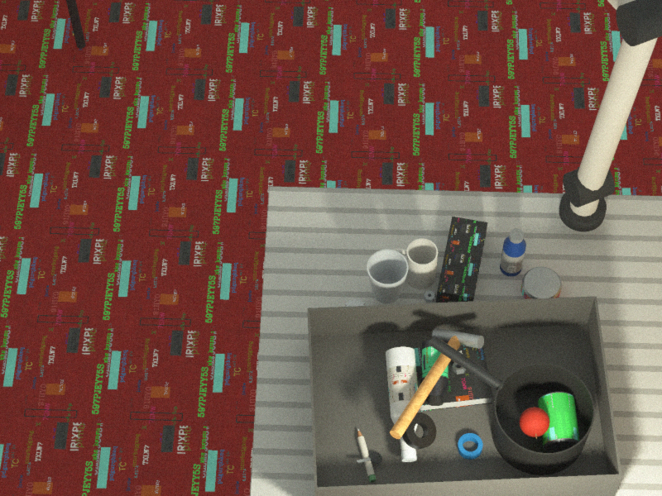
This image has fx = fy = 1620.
How far does the marker seen at [365, 456] sit from the mug seen at [420, 263] (meters)? Return JSON.
Answer: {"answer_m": 0.48}
How far does the point at [444, 431] sit from the point at [254, 322] (meters)? Return JSON.
Answer: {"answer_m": 1.24}
How far does the box seen at [462, 260] sit from the bottle seen at [401, 388] (meters)? Return JSON.
Answer: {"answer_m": 0.35}
